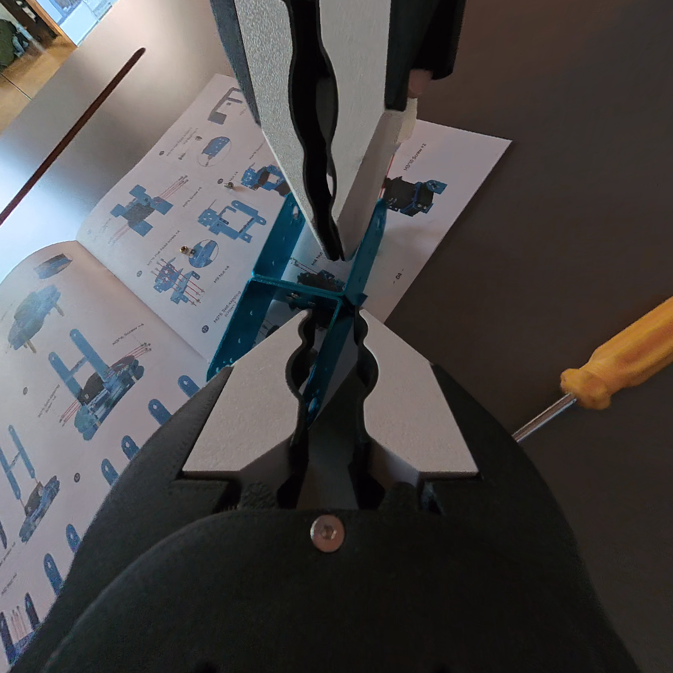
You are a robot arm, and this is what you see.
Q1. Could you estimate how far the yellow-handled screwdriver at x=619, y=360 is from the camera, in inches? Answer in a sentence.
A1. Looking through the camera, the yellow-handled screwdriver at x=619, y=360 is about 4.2 inches away.

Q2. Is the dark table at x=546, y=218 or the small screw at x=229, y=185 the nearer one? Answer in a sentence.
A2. Out of the dark table at x=546, y=218 and the small screw at x=229, y=185, closest to the camera is the dark table.

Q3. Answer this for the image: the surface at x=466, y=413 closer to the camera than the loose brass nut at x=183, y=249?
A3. Yes.

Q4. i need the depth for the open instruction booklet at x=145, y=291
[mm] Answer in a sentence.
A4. Seen from the camera, the open instruction booklet at x=145, y=291 lies at a depth of 210 millimeters.

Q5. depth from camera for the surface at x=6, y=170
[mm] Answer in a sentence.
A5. The camera is separated from the surface at x=6, y=170 by 346 millimeters.

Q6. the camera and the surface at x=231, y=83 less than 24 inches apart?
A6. Yes.

